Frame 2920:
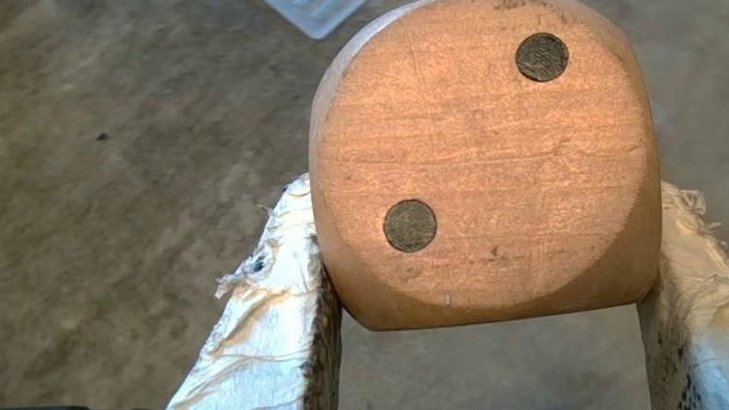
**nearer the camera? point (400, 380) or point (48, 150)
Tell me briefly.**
Point (400, 380), I think.

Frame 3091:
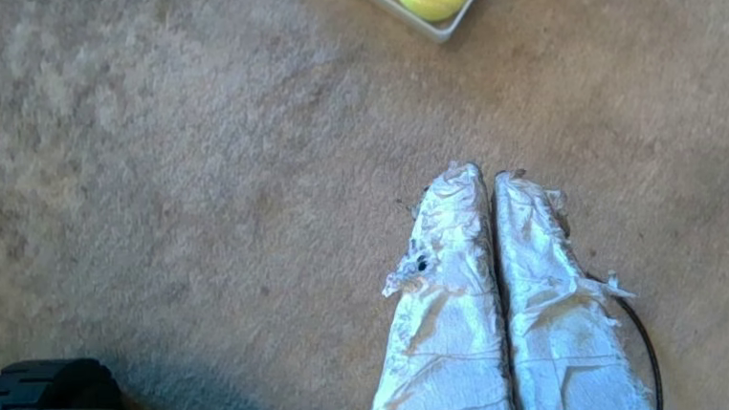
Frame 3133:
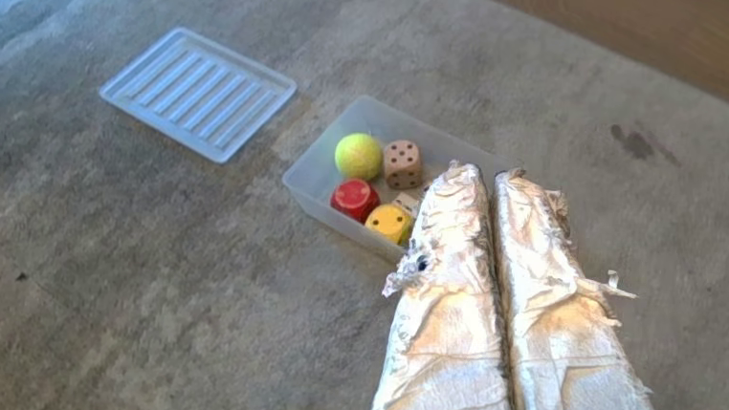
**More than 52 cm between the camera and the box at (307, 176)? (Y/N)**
Y.

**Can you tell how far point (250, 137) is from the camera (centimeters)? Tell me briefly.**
Depth: 94.9 cm.

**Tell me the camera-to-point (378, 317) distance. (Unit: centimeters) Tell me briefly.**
Maybe 76.0 cm.

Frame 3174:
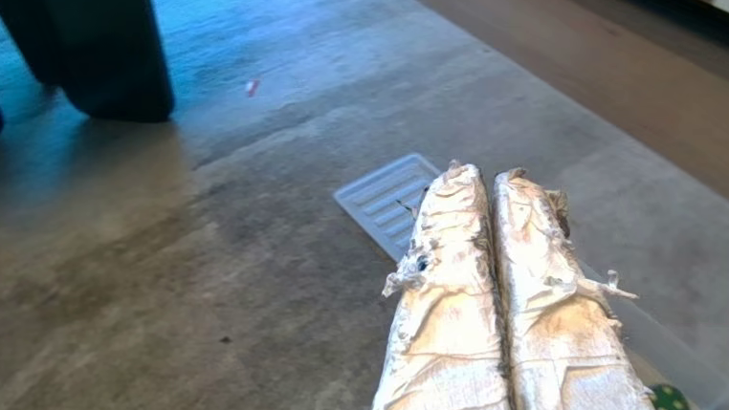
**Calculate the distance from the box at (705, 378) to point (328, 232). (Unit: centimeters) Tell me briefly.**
Estimated: 61.0 cm.

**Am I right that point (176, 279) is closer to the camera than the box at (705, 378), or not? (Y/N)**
N.

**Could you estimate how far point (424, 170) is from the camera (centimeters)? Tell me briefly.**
Depth: 111.7 cm.

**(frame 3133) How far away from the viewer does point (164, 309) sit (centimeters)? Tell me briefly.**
That's 80.7 cm.

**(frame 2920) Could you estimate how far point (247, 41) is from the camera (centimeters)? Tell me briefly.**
The depth is 83.8 cm.

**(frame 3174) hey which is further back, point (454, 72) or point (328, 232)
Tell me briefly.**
Point (454, 72), I'd say.

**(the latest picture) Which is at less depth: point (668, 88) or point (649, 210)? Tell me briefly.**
The nearer one is point (649, 210).

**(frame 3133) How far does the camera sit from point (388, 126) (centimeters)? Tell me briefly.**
86.0 cm from the camera.

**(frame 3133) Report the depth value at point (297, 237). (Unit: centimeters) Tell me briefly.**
Around 84.2 cm.

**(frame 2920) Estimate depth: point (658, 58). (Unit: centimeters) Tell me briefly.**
Maybe 73.9 cm.

